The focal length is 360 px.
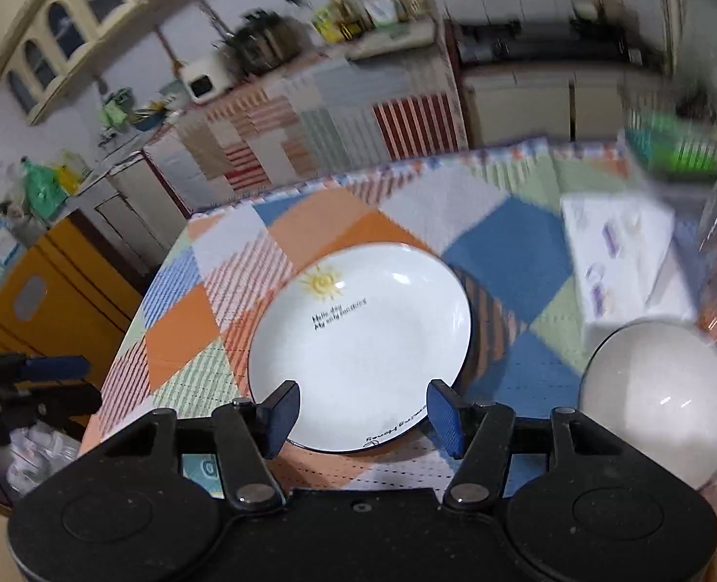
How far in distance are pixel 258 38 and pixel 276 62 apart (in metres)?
0.136

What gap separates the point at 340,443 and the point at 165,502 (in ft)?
0.721

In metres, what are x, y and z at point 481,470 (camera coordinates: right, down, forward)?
(0.024, 0.035, 0.062)

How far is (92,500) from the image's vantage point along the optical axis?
43mm

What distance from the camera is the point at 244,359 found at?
14.70 inches

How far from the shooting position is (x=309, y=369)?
32.9 centimetres

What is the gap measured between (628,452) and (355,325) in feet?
0.942

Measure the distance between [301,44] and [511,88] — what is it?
0.927 m

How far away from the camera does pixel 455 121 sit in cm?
109.4

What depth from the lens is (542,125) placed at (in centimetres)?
101.4

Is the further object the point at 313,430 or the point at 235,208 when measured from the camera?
the point at 235,208

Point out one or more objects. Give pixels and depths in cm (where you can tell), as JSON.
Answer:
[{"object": "white bowl", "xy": [658, 398], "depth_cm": 18.2}, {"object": "teal egg plate", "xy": [199, 471]}]

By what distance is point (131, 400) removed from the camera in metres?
0.402

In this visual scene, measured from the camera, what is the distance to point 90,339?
0.594 metres

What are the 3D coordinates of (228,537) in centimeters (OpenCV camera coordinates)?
(-2.0, 3.8, 4.4)

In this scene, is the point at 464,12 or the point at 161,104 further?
the point at 161,104

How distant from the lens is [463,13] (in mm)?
1090

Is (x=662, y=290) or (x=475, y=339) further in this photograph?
(x=475, y=339)
